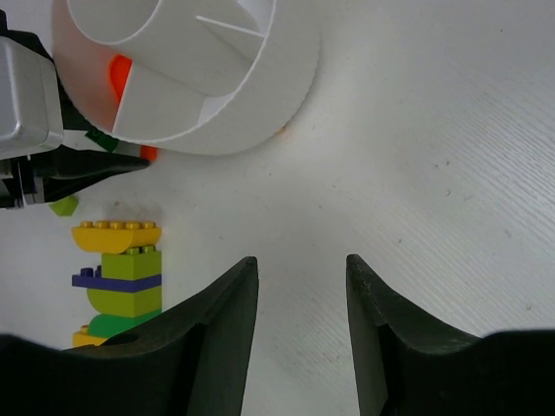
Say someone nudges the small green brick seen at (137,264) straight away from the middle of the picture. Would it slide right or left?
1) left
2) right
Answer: 1) left
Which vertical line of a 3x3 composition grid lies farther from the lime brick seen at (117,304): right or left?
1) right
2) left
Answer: 1) right
